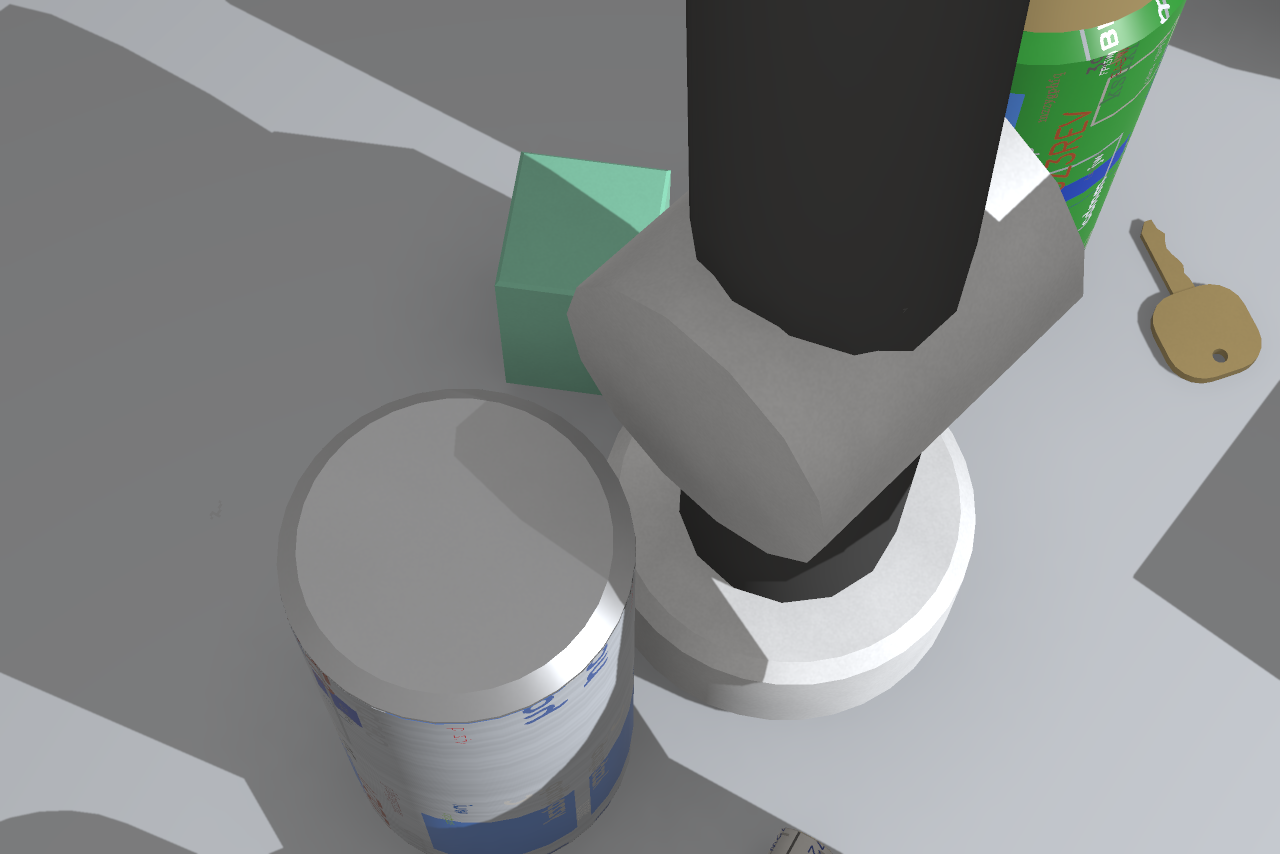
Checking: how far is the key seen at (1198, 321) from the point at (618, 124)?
0.162 metres
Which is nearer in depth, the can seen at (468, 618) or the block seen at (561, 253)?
The can
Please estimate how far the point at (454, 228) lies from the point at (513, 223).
0.064 metres
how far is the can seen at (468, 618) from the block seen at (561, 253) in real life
0.134 metres
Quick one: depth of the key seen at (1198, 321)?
0.531 metres
